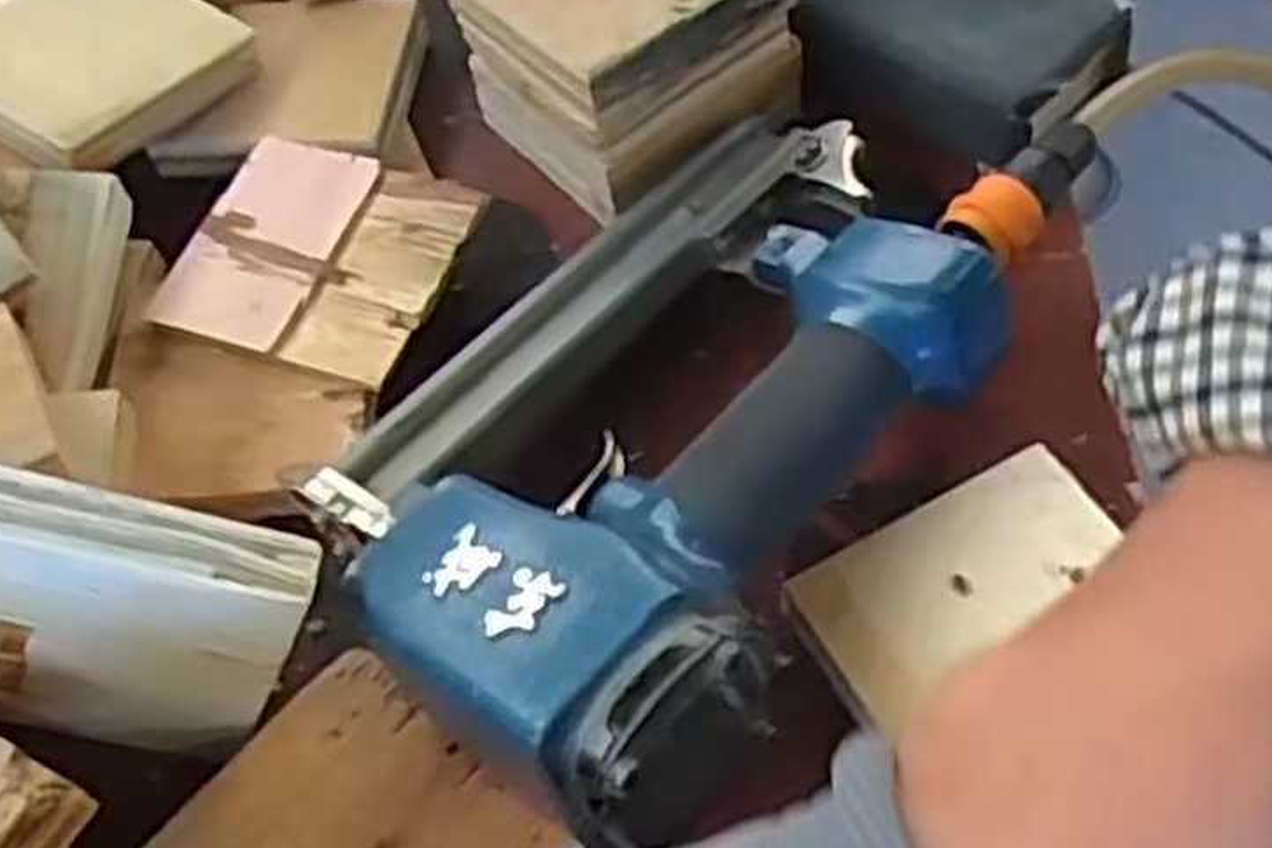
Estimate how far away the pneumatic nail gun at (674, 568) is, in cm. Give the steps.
Opposite edges: (1079, 122), (531, 791)
True size ≈ 25.2 cm
Size in pixels = √((1079 - 531)² + (791 - 122)²) = 865 px
Focal length ≈ 1360 px
Distance = focal length × true size / size in pixels = 1360 × 25.2 / 865 = 39.6 cm
